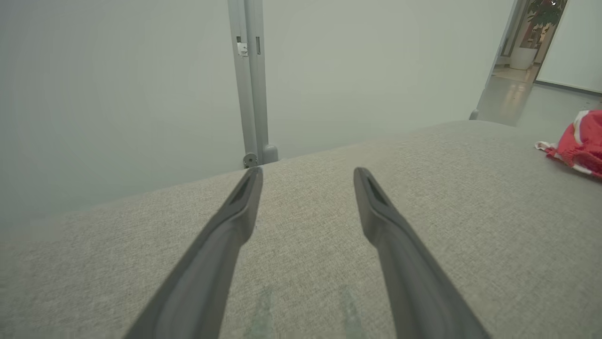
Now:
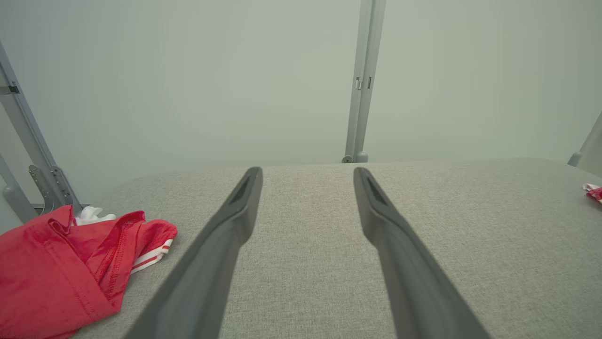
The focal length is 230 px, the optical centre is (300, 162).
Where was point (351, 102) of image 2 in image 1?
[237, 76]
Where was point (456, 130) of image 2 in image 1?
[370, 102]
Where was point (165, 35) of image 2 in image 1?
out of view
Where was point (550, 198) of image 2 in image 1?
[523, 171]
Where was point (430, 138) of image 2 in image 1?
[345, 115]
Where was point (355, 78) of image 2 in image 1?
[235, 39]
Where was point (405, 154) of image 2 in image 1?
[321, 139]
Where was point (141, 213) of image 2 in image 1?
out of view
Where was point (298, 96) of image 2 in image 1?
[146, 72]
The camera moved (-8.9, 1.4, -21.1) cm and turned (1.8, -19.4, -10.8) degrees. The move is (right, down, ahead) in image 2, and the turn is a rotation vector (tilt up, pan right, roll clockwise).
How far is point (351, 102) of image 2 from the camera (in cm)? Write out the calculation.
Match in image 1: (237, 76)
Lens distortion: small
Without the rotation = (237, 76) rotated by (-1.8, 19.4, 10.8) degrees = (332, 83)
Shift in x = 332 - 351 = -19 px
Pixels from centre = 332 - 300 = 32 px
Depth = (focal length * move right - pixels from centre * move ahead) / shift = (230 * (-8.9) - 32 * (-21.1)) / (-19) = (-2047 - (-675.2)) / (-19) = -1371.8 / (-19) = 72.2 cm
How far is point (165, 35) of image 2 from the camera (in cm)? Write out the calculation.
Match in image 1: out of view, so can't triangulate
Estimated depth ≈ 58.7 cm
